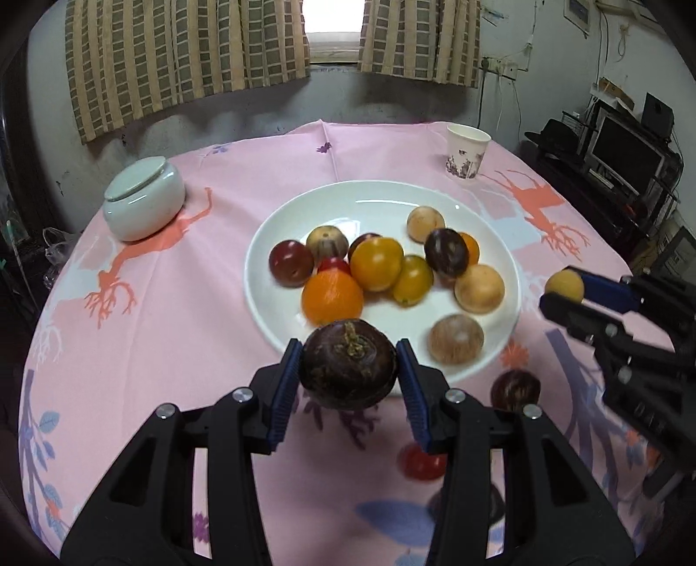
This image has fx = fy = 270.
Would the claim 'the white lidded ceramic jar sits to the left of the paper cup from the camera's view' be a mistake?
Answer:
no
Were the paper cup exchanged with an item placed at the very middle of the picture, in which direction, right or left, would the paper cup be carried?
Answer:
left
If the white lidded ceramic jar and the dark purple mangosteen were slid sideways until both sat on one line of sight from the camera, which would block the view of the other, the white lidded ceramic jar or the dark purple mangosteen?
Answer:
the dark purple mangosteen
Claim one: the dark fruit near (515,390) sits left of the dark purple mangosteen. Claim two: the dark fruit near (515,390) sits right of the dark purple mangosteen. Which claim is true, the second claim or the first claim?
Answer:
the second claim
Which of the dark fruit near (515,390) or the paper cup would a wiper moving downward from the image's top border reach sooner?
Answer:
the paper cup
Switching this landscape shot to portrait by rotating it 90 degrees to the left, is the white lidded ceramic jar below or above the dark purple mangosteen?
Answer:
below
